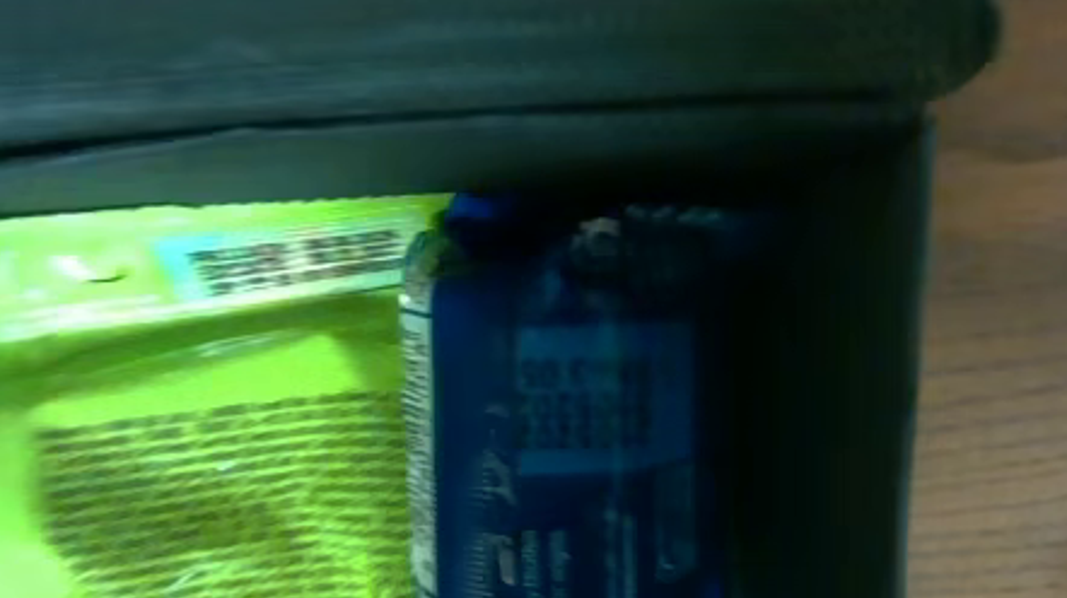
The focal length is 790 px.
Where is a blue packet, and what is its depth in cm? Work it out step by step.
Pixel: (566, 362)
Opposite edges: (414, 510), (722, 532)
Apparent span = sqrt((722 - 414)^2 + (532 - 510)^2) = 309 px
Physical span: about 3.9 cm
Distance = focal length * physical span / apparent span = 790 * 3.9 / 309 = 10.0 cm
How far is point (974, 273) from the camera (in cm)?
13.6
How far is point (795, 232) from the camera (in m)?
0.090
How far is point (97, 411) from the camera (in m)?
0.116
